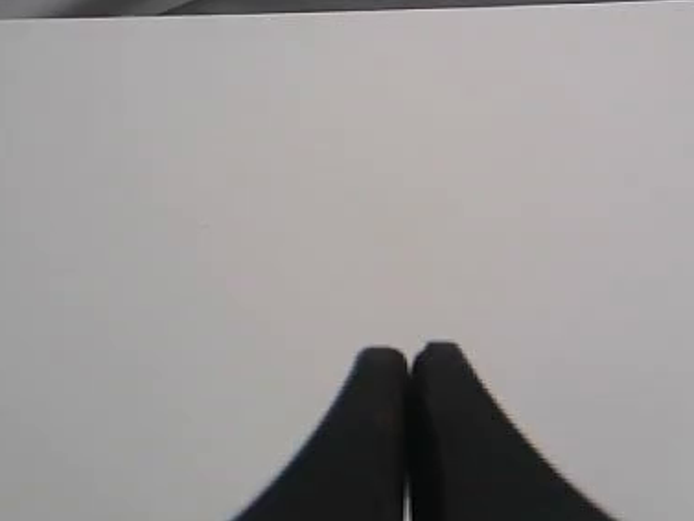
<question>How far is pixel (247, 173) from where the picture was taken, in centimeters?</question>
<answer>Maybe 47.2 cm.</answer>
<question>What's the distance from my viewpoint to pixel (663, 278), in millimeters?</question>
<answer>Around 382 mm.</answer>
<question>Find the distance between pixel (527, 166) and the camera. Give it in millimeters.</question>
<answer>Approximately 454 mm.</answer>
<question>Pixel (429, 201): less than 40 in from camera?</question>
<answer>yes</answer>
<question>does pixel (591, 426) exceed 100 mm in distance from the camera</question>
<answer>yes</answer>
